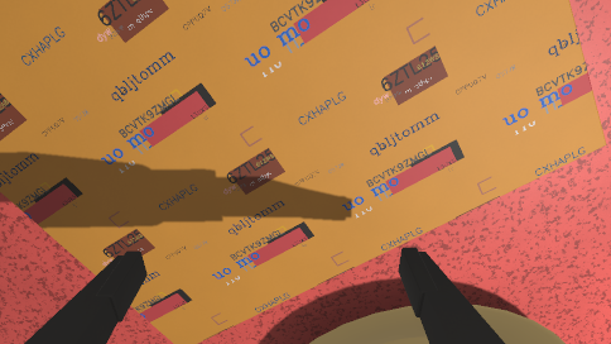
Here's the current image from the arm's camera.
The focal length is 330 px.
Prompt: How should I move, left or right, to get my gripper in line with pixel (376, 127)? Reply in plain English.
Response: The side of the gripper that pixel (376, 127) is on is the right.

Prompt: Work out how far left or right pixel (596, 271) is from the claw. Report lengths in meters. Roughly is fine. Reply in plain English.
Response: The left-right offset of pixel (596, 271) with respect to the end effector is 0.18 m right.

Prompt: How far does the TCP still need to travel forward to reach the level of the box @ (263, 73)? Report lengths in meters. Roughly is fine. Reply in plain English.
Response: To be level with the box @ (263, 73), the gripper must still advance 0.03 m.

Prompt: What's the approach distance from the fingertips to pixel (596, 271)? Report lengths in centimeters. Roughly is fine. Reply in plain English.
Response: For the fingertips to be even with pixel (596, 271), the arm must advance 5 cm.

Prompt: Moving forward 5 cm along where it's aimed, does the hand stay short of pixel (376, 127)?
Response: No

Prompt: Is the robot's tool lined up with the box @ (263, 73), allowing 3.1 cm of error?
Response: No

